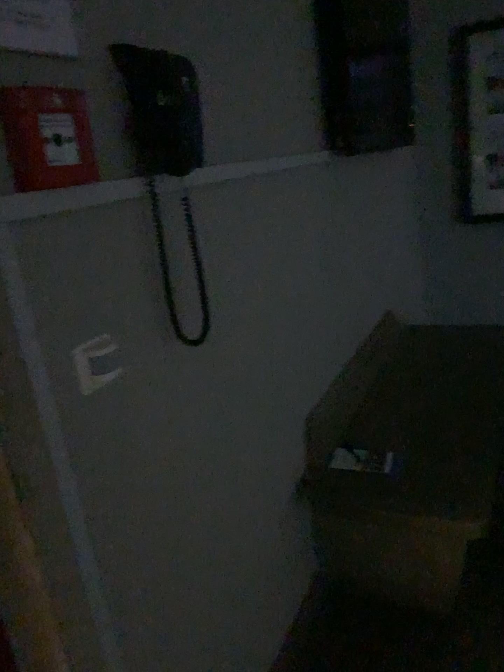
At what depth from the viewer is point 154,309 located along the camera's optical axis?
1.07 meters

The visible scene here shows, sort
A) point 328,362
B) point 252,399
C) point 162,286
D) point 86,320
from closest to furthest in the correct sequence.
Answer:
point 86,320, point 162,286, point 252,399, point 328,362

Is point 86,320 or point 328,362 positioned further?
point 328,362

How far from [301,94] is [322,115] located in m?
0.20

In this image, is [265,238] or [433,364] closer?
[265,238]

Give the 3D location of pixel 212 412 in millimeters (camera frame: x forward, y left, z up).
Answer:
(1331, 91, -199)

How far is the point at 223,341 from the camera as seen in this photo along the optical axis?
53.2 inches

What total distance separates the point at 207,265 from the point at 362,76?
60.2 inches

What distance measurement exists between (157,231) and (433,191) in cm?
294

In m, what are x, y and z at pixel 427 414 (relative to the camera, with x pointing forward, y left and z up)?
(2.03, -0.64, -0.31)

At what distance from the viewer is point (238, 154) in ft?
4.77

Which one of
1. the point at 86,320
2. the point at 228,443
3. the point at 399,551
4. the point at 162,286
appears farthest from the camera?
the point at 399,551

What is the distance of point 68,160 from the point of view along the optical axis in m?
0.82

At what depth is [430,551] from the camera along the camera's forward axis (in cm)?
175

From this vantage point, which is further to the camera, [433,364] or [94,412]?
[433,364]

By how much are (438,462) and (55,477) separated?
1274mm

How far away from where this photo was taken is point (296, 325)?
1.85 m

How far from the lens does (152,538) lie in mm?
1095

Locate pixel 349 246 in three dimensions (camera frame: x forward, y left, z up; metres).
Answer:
(2.46, -0.43, 0.36)

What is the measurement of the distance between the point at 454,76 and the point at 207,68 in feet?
8.34

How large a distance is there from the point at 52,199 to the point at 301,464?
1319 millimetres

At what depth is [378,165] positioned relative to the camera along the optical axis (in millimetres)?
3021

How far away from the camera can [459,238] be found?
357 centimetres
